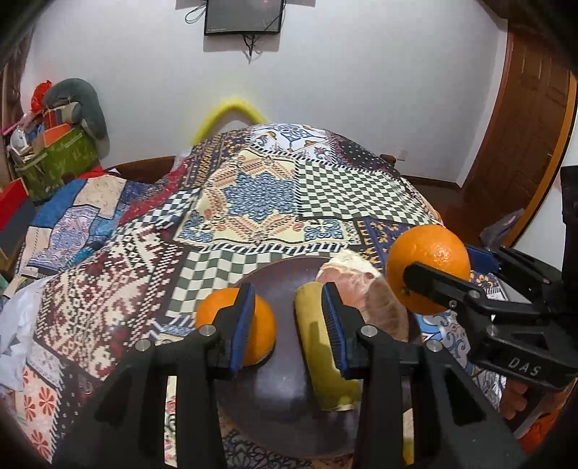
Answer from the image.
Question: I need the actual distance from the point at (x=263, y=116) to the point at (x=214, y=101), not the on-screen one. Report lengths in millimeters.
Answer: 306 millimeters

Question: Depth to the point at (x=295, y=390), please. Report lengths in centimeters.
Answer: 14.3 centimeters

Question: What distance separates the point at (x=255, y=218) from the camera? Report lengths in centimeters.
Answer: 30.8 centimeters

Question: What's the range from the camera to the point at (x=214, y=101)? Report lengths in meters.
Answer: 1.047 meters

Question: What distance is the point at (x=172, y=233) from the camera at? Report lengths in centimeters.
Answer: 25.9 centimeters

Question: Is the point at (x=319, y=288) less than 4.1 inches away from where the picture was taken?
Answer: nope

